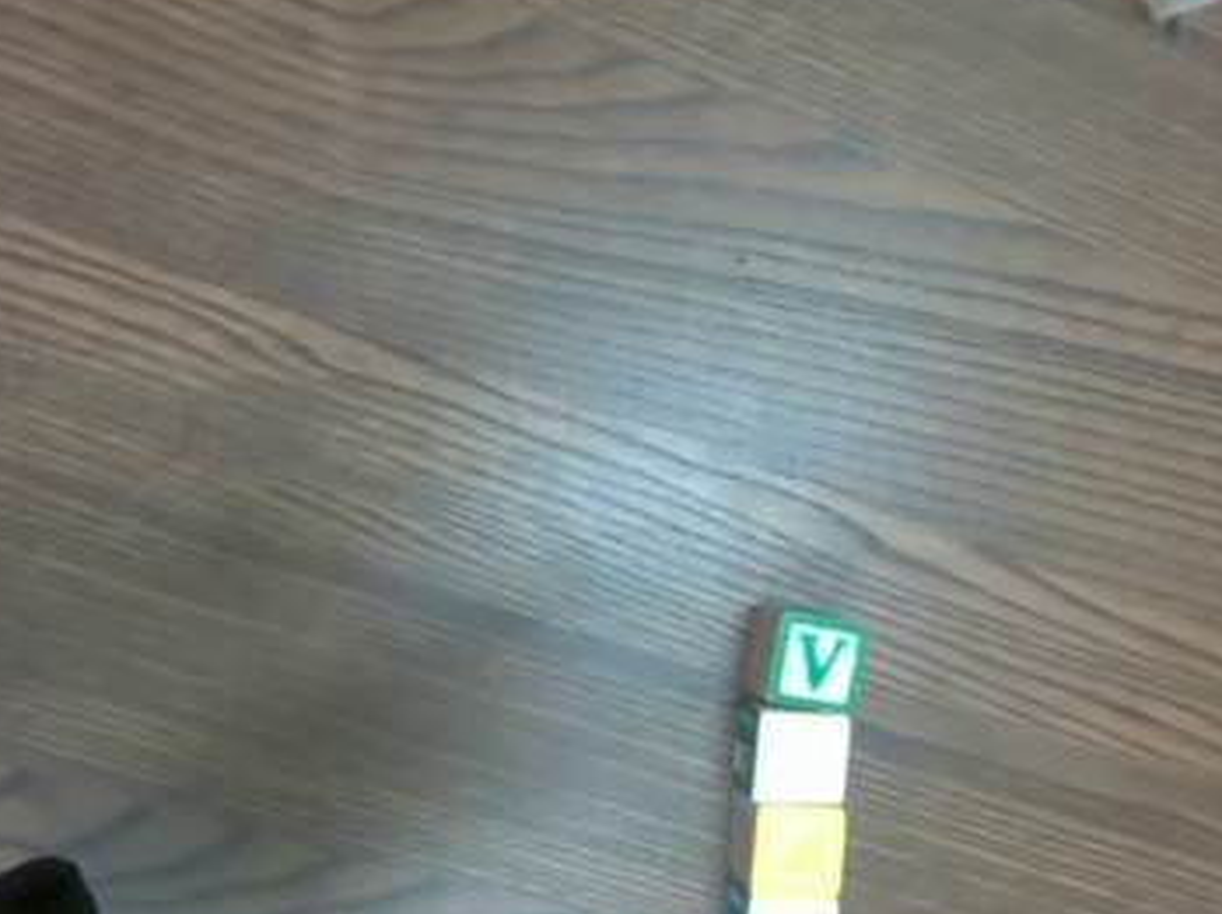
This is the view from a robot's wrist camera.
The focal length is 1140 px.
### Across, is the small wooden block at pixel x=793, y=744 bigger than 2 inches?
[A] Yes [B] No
[B] No

